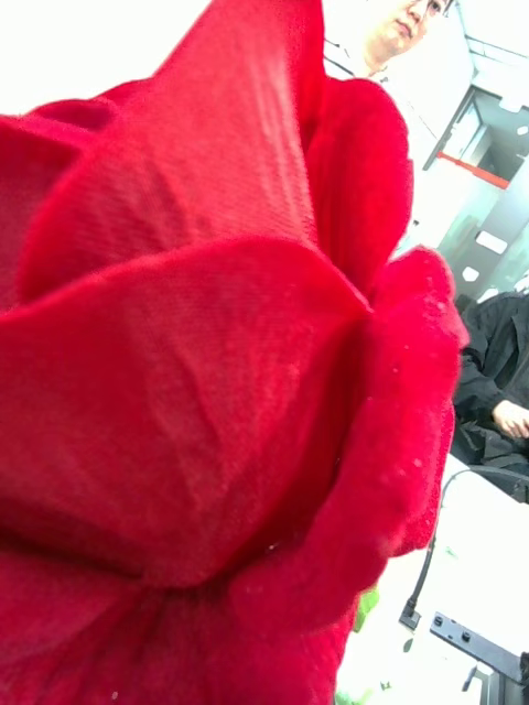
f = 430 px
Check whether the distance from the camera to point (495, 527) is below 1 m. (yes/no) Yes
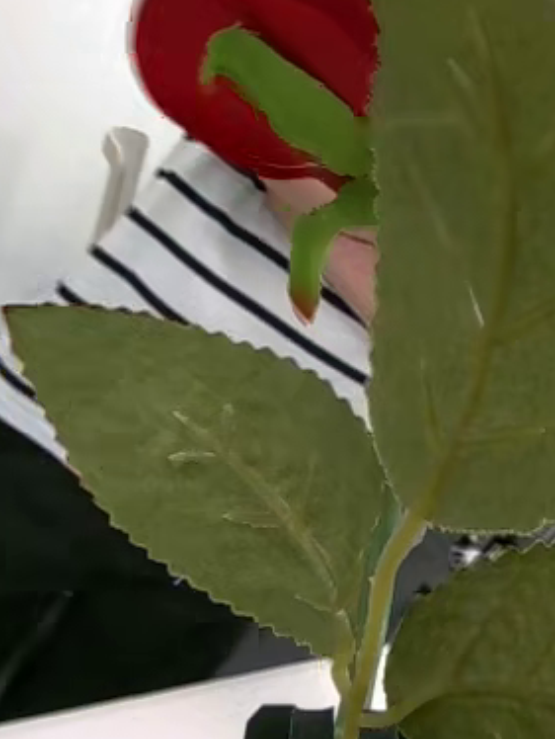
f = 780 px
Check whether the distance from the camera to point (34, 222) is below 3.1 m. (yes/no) Yes
